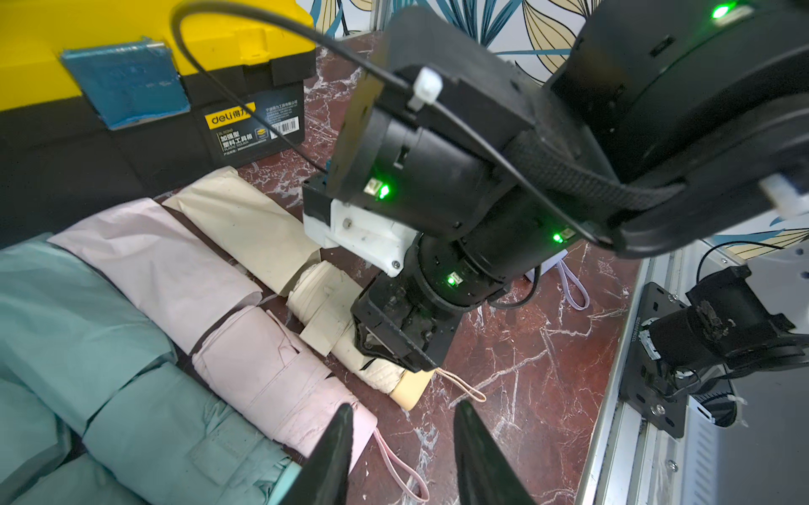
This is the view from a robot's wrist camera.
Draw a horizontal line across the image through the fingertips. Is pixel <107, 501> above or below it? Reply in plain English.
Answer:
Pixel <107, 501> appears below the fingertips in the image.
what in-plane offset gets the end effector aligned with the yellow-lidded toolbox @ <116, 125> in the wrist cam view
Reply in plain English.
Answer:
Centering the claw on the yellow-lidded toolbox @ <116, 125> means moving it 9.7 in left and 2.7 in up.
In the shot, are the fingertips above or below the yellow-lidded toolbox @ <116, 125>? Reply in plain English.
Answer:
The fingertips appear below the yellow-lidded toolbox @ <116, 125> in the shot.
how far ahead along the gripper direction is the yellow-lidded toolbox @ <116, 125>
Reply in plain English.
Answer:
The approach depth from the fingertips to the yellow-lidded toolbox @ <116, 125> is about 7.8 in.
